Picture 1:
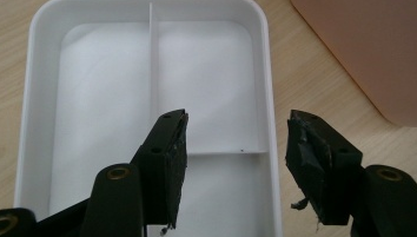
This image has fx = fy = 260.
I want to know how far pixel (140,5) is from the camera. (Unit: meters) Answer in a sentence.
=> It's 0.190 m away.
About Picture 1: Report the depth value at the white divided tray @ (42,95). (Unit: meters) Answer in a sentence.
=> I'd say 0.180 m.
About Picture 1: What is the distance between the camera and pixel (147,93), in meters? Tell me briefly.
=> Around 0.194 m.
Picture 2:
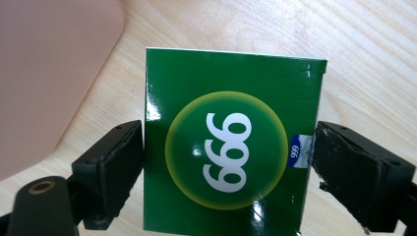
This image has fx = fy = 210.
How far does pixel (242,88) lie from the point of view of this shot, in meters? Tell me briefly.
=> Around 0.081 m.
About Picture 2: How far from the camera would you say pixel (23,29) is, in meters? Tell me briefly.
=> 0.082 m.
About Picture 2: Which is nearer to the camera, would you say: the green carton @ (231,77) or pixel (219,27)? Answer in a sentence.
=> The green carton @ (231,77) is the nearer one.
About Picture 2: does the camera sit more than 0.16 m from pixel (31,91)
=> No.
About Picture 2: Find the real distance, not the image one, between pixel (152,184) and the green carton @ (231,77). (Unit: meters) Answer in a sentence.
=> The distance is about 0.056 m.
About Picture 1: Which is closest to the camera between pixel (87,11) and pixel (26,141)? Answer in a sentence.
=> Pretty sure it's pixel (26,141).
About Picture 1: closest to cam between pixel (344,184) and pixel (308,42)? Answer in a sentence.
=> Pixel (344,184) is in front.
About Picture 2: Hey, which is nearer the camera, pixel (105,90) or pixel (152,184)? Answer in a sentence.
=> It looks like pixel (152,184) is nearer.
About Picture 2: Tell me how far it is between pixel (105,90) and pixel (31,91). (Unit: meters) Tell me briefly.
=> ~0.061 m
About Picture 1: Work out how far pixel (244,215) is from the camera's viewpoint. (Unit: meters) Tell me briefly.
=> Approximately 0.178 m.
